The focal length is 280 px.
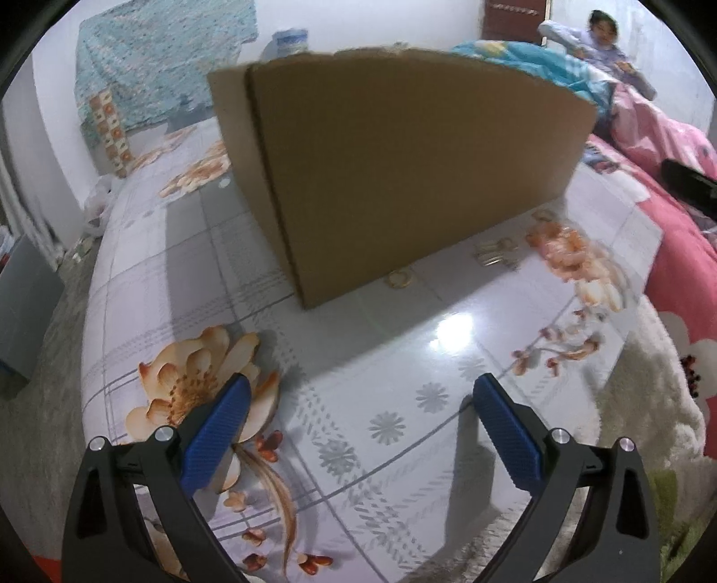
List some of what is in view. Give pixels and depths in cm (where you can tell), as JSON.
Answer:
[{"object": "brown cardboard box", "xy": [403, 170], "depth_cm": 10.4}, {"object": "gold ring", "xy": [400, 278]}, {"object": "flower-print table", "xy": [359, 368], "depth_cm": 12.4}]

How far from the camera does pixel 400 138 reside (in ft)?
0.30

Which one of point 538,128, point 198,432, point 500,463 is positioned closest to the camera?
point 198,432

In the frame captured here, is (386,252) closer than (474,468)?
No

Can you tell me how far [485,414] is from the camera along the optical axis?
0.314 ft

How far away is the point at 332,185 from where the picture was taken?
93mm

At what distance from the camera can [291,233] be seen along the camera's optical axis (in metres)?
0.10

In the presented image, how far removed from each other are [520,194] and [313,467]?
218 millimetres

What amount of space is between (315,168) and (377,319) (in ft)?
0.26

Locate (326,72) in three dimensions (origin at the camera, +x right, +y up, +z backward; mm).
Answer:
(-10, 65, -58)

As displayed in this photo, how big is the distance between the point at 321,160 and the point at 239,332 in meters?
0.10

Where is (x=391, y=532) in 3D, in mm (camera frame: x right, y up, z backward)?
(12, -91, -80)

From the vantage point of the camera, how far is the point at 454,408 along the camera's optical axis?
111 mm

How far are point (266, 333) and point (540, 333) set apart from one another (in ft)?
0.49

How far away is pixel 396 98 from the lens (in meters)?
0.07

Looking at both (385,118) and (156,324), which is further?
(156,324)

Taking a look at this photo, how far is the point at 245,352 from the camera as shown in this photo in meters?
0.13

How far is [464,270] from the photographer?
15.8 cm
